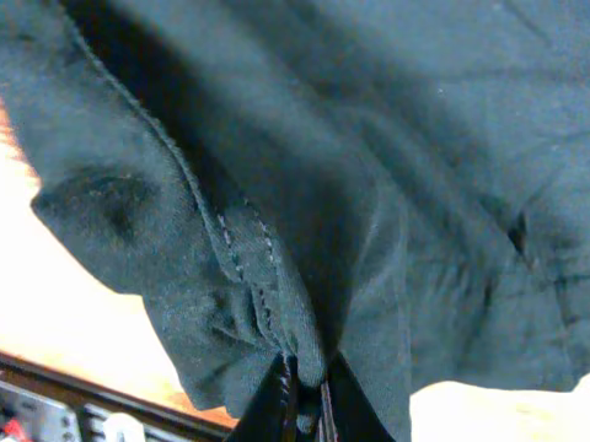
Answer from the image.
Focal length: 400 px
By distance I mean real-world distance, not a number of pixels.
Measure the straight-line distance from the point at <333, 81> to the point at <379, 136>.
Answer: 33 millimetres
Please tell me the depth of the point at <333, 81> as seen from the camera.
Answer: 182 millimetres
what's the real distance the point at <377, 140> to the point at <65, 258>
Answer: 225 millimetres
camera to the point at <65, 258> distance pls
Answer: 278 millimetres
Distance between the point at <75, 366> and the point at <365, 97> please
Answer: 300 millimetres
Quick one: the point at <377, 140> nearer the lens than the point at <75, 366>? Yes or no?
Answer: Yes
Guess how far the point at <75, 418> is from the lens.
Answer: 294 millimetres
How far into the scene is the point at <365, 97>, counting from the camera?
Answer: 182 millimetres
